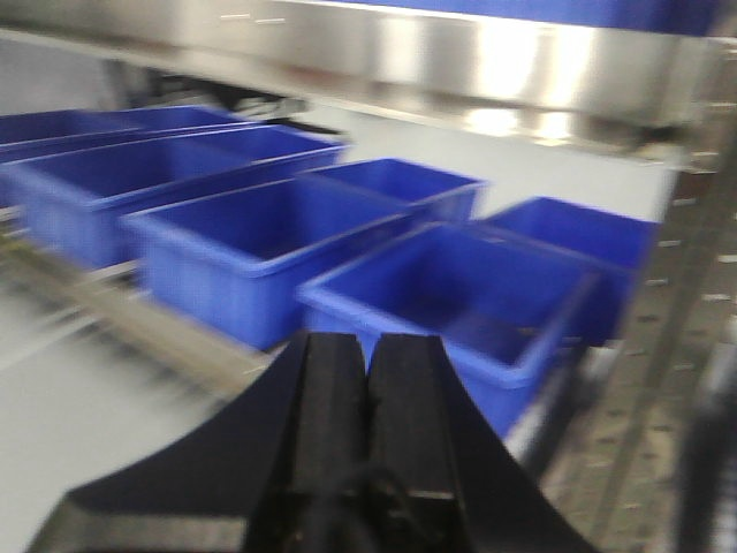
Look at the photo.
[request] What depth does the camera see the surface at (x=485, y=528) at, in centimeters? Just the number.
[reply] 6.5
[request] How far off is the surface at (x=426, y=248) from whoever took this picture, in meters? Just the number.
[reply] 1.160
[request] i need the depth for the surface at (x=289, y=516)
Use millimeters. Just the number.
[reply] 78
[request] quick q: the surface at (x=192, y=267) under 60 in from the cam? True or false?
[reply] True.
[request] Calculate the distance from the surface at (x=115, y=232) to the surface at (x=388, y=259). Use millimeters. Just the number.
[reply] 581
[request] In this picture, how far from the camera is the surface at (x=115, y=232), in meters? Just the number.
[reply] 1.214
